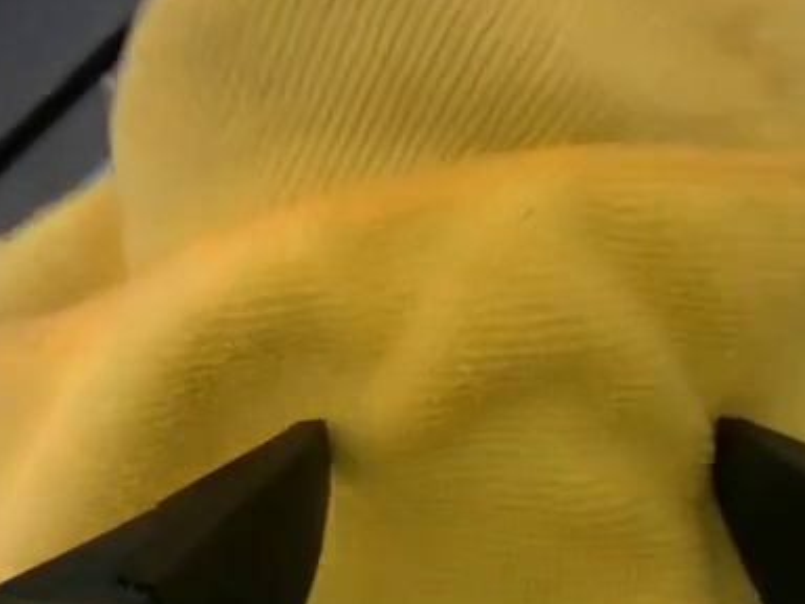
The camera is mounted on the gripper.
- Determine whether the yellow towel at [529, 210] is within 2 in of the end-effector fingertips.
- Yes.
